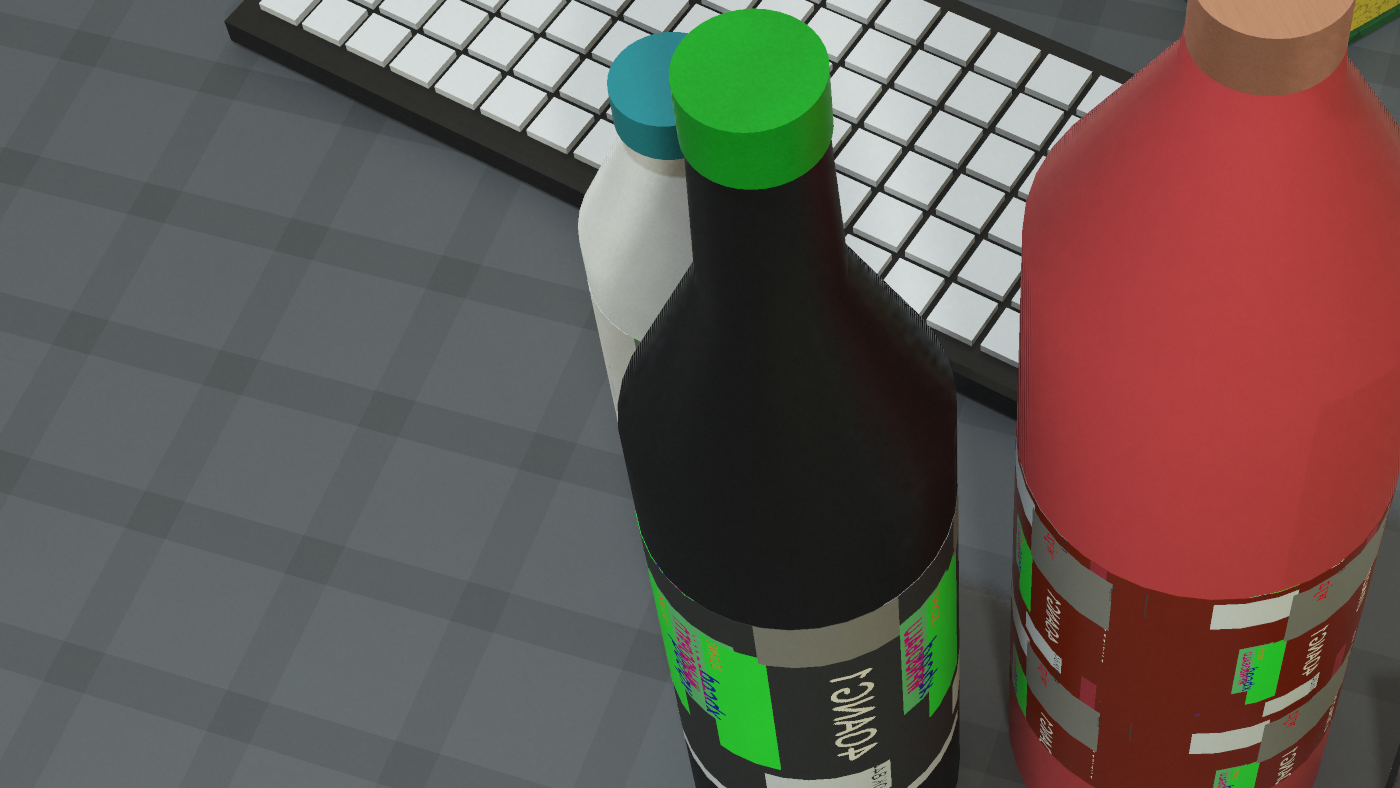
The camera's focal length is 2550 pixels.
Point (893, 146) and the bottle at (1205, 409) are 0.329 m apart.
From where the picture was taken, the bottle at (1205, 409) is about 0.506 m away.
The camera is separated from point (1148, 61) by 0.854 m.
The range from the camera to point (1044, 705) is 0.660 m.
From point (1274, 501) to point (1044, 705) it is 0.142 m.
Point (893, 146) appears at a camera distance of 0.822 m.
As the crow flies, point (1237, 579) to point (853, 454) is 0.093 m.
